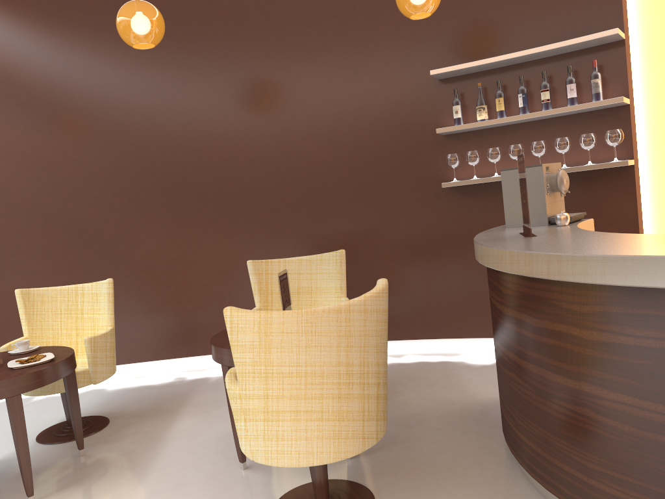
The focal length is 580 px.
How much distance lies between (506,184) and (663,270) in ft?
5.39

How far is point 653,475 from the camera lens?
1.89 meters

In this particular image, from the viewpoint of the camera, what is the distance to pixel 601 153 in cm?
417

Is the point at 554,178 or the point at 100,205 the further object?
the point at 100,205

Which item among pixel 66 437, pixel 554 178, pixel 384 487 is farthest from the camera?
pixel 66 437

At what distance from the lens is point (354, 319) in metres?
2.25

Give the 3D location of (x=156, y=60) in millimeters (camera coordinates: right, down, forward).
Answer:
(-1557, -1673, 5106)

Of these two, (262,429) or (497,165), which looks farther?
(497,165)

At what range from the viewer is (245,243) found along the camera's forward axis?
5.20 metres

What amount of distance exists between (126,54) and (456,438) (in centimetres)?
421

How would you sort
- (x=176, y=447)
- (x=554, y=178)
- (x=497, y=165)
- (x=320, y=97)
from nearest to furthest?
(x=554, y=178), (x=176, y=447), (x=497, y=165), (x=320, y=97)

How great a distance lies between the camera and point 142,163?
204 inches

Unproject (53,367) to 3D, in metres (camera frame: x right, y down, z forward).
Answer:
(-1.51, 0.64, 3.13)

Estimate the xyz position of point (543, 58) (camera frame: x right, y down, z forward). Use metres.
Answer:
(1.57, -1.43, 4.29)

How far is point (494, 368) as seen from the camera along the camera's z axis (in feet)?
14.0

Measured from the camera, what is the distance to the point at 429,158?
4757mm

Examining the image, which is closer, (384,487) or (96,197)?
(384,487)

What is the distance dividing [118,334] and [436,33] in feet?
12.6

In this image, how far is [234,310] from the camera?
2.22 m

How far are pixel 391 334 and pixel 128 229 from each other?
8.42ft

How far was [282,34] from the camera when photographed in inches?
195

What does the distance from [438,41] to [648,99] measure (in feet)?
5.76

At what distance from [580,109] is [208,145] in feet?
10.0
